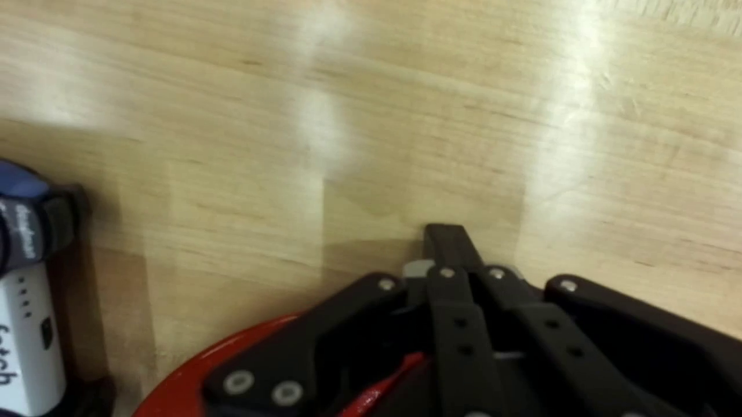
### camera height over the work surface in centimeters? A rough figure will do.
The lens's height over the work surface is 16 cm.

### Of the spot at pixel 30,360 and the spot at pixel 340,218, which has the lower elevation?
Of the spot at pixel 30,360 and the spot at pixel 340,218, the spot at pixel 340,218 is lower.

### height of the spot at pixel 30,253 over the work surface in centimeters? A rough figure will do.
The spot at pixel 30,253 is 4 cm above the work surface.

